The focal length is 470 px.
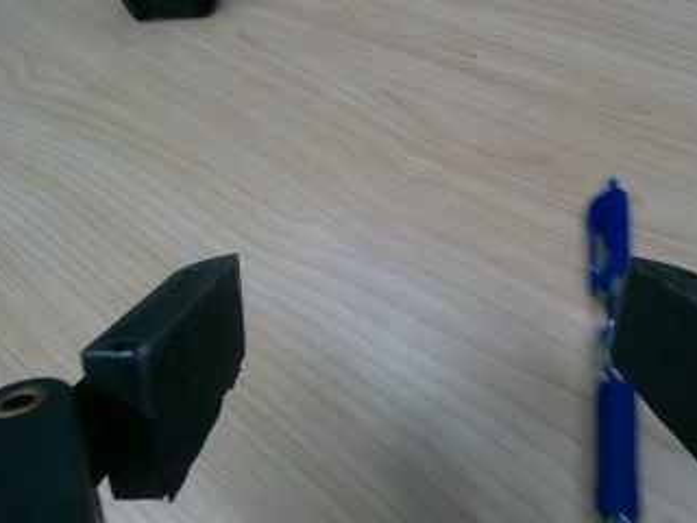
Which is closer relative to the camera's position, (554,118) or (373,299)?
(373,299)

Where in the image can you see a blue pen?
[608,327]

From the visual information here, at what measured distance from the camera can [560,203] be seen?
198 mm

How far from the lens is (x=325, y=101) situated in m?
0.258

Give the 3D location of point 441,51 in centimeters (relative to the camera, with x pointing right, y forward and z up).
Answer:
(5.6, 27.9, 12.6)

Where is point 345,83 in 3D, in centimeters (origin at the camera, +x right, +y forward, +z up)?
(-0.1, 26.6, 10.0)

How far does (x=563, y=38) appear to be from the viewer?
27.6 cm

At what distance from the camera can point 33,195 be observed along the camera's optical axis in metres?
0.233

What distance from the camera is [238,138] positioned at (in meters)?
0.245

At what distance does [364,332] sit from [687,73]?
0.234m

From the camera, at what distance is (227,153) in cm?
23.8

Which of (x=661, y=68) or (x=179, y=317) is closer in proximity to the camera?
(x=179, y=317)

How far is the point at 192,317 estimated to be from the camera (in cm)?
7.7

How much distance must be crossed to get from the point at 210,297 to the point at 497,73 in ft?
0.776

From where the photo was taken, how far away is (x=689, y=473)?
0.131 metres

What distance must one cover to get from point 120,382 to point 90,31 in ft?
1.139

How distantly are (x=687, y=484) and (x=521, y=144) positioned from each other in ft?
0.503

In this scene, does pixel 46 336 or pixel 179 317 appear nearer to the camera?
pixel 179 317
